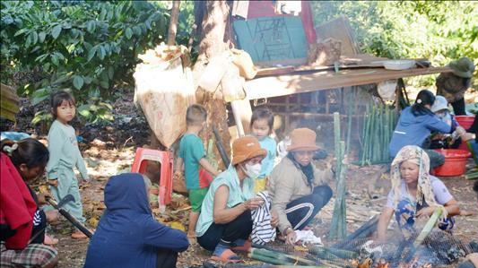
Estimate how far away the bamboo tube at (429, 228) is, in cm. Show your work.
Edge pixels: (442, 207), (415, 247)
Physical span ≈ 45.8 cm
Span in pixels = sqrt((442 - 415)^2 + (247 - 207)^2) = 48 px
Focal length ≈ 590 px
Depth = focal length * physical span / span in pixels = 590 * 45.8 / 48 = 563.0 cm
